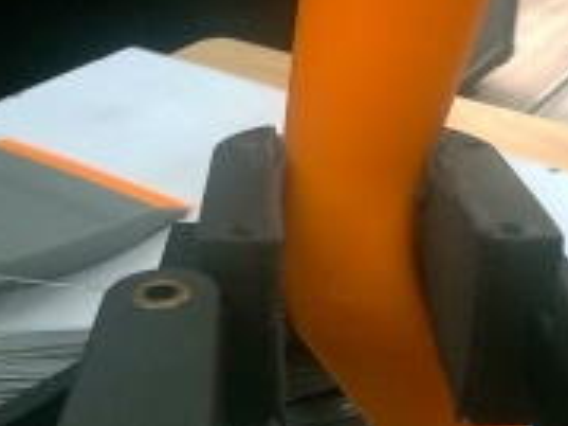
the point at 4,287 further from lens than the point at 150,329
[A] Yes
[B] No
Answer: [A] Yes
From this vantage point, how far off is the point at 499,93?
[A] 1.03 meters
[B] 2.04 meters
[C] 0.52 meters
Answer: [B] 2.04 meters
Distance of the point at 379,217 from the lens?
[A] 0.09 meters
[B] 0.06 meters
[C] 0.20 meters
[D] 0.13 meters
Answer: [A] 0.09 meters
